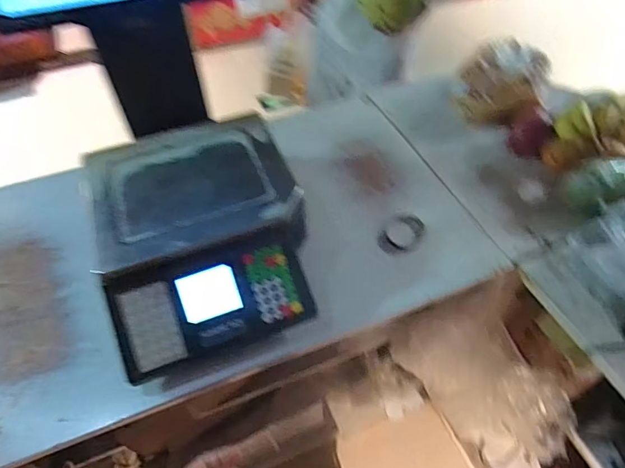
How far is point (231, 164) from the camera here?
781 millimetres

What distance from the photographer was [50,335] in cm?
74.4

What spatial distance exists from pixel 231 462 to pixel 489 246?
64.2cm

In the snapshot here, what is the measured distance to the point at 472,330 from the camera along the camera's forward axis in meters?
0.951

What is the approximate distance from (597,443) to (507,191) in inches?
23.27

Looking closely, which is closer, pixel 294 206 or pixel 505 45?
pixel 294 206

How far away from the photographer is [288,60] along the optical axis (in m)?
1.710

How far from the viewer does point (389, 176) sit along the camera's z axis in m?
0.969

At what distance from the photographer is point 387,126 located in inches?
42.31

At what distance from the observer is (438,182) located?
0.978m

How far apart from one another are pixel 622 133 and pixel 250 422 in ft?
3.767

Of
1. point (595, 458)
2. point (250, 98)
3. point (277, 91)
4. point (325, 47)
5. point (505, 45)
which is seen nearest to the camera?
point (595, 458)

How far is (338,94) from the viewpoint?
1.551 m

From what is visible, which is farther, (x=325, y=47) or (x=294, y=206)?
(x=325, y=47)

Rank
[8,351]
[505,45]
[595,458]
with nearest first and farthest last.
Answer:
[8,351] → [595,458] → [505,45]

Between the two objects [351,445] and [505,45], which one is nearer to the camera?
[505,45]

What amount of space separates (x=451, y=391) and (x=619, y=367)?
399mm

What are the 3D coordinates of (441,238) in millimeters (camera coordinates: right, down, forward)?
(263, 9, 876)

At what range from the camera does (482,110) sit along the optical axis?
1.034m

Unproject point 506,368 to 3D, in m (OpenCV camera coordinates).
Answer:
(0.437, 0.302, 0.972)

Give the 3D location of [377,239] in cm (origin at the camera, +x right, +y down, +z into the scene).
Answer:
(12.9, 1.2, 85.9)

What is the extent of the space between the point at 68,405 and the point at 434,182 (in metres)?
0.822

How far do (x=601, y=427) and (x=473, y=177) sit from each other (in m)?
0.616
